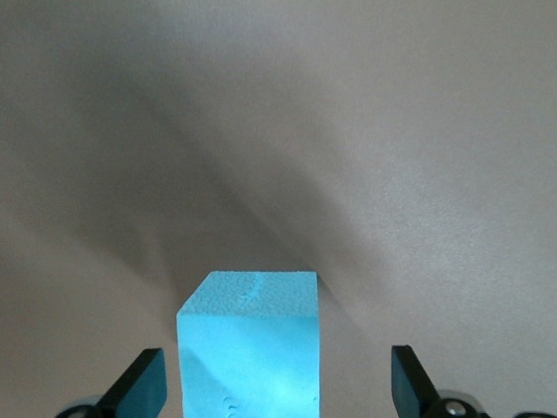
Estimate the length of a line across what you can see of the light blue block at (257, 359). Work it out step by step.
Actual size ≈ 5.8 cm
Edge pixels: (179, 359), (318, 359)
Size in pixels = 318 - 179 = 139 px
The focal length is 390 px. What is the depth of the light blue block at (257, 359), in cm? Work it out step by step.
Distance = focal length * actual size / size in pixels = 390 * 5.8 / 139 = 16.3 cm
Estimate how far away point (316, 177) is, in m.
0.204
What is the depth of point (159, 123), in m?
0.201
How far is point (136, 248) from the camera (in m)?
0.212
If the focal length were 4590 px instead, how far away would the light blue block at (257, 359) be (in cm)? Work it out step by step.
Distance = focal length * actual size / size in pixels = 4590 * 5.8 / 139 = 191.5 cm
